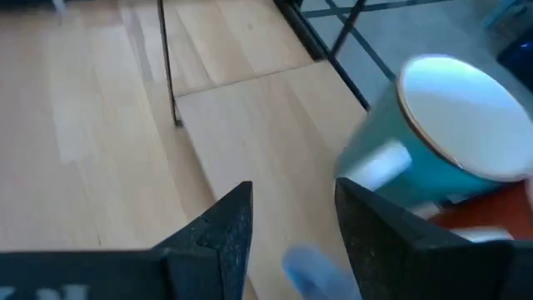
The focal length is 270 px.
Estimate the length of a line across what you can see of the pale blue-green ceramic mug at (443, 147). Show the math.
True size: about 10.1 cm
Edges: (417, 204), (479, 70)
Size in the image = sqrt((479 - 417)^2 + (204 - 70)^2) = 148 px
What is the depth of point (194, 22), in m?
0.389
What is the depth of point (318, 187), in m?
0.252
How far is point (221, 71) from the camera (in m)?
0.355
